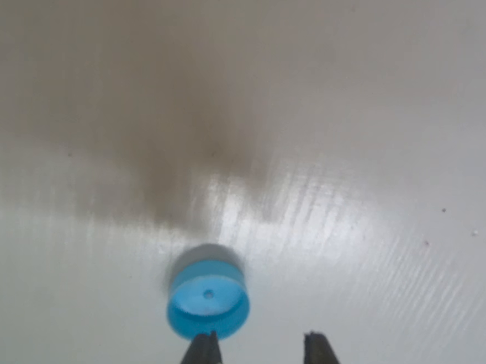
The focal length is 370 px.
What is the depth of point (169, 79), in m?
0.093
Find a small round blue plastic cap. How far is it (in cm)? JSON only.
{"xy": [209, 306], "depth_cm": 12.1}
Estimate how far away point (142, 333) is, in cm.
12.5
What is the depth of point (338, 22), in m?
0.094
